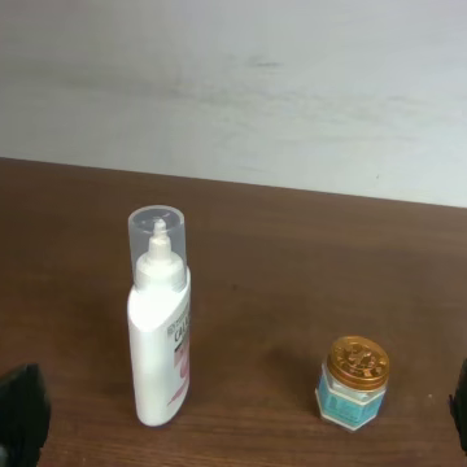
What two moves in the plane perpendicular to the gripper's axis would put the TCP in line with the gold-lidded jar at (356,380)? right: 6.2 cm, down: 12.3 cm
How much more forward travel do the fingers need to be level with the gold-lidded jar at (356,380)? approximately 12.3 cm
